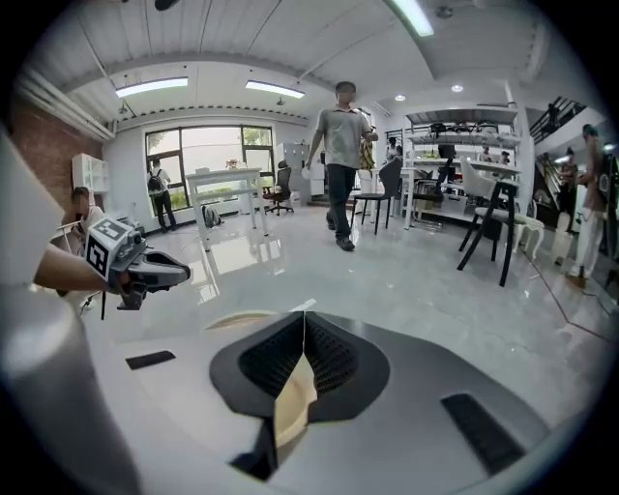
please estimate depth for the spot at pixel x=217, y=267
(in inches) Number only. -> 42
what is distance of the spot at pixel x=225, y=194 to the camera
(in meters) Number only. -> 1.44
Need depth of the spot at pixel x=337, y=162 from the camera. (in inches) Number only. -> 46
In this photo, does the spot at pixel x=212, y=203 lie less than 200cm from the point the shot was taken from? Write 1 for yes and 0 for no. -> 0
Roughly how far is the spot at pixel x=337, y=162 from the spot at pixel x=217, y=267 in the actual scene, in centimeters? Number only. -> 134
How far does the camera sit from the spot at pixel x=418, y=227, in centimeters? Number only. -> 170
